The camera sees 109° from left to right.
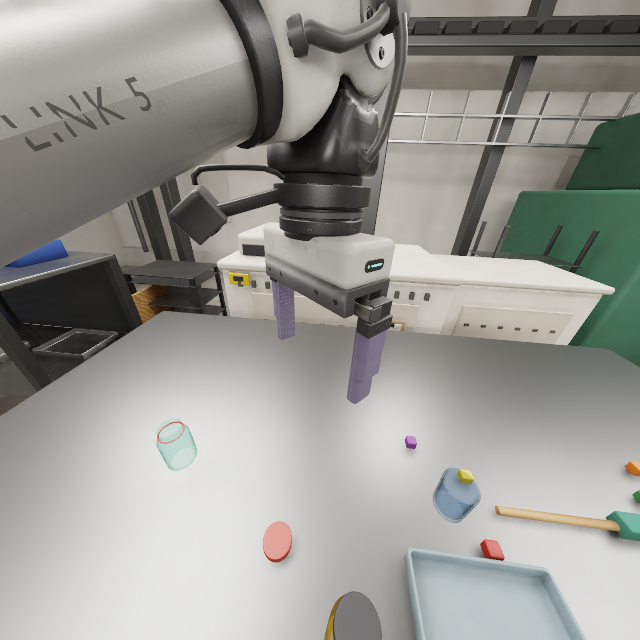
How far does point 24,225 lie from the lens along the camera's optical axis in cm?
6.3

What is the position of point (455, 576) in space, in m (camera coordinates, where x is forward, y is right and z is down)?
(0.397, 0.238, 0.450)

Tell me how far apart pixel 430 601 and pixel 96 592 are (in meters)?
0.547

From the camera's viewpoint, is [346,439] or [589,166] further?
[589,166]

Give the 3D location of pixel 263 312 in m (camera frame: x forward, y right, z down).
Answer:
(1.366, -0.341, -0.045)

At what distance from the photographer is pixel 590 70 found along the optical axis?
9.097 ft

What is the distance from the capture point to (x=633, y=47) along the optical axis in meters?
1.944

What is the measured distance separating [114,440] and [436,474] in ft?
2.689

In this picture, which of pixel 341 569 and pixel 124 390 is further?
pixel 124 390

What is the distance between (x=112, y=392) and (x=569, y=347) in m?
1.849

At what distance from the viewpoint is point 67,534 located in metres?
0.429

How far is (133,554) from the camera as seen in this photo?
0.409 meters

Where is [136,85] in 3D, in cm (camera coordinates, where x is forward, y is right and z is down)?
(6.6, -5.3, -6.8)

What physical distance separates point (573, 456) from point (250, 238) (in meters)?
1.504

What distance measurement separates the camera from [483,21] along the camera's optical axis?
1.955 metres

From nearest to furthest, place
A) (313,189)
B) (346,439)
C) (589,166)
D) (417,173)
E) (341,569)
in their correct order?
1. (313,189)
2. (341,569)
3. (346,439)
4. (589,166)
5. (417,173)

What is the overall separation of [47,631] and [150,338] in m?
0.821

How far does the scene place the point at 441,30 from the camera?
220.4 centimetres

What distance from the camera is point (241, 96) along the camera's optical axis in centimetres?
8.7

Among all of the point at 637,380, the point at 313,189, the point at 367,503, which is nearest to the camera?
the point at 313,189

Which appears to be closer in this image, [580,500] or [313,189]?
[313,189]

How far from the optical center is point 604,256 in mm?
1924

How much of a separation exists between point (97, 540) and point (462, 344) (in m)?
1.267
